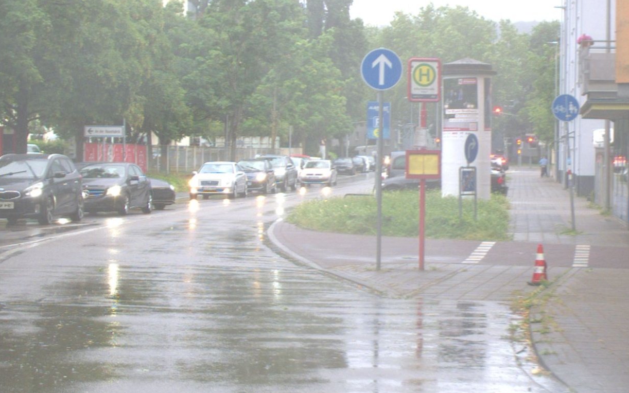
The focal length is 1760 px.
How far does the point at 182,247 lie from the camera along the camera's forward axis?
2506cm

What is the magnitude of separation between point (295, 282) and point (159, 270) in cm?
194

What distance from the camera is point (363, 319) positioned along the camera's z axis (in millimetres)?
24911

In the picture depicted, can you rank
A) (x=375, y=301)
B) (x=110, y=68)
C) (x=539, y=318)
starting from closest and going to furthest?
(x=539, y=318)
(x=375, y=301)
(x=110, y=68)

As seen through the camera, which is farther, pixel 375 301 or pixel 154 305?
pixel 154 305

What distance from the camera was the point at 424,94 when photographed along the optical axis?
2541 centimetres

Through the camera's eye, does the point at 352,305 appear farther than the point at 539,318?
Yes

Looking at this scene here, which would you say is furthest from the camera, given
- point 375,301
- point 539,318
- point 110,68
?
point 110,68

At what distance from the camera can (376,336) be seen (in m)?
25.0

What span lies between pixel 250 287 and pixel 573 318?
831cm

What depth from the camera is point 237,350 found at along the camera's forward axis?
24981mm

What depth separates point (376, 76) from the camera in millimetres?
24743

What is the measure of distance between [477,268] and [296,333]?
3.14 meters

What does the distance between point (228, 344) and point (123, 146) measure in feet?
136

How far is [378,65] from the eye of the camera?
25.0 metres

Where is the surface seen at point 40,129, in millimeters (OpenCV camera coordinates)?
(-11847, -2864, 76329)

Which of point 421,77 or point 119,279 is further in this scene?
point 119,279

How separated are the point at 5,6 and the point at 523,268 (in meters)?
27.1

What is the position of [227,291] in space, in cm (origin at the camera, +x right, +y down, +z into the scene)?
(-123, 133, 2492)

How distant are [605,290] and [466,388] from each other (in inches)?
120

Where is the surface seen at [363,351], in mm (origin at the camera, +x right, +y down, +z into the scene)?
(685, 2169, 24844)

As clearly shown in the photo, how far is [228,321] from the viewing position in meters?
24.9

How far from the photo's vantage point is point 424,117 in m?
24.9
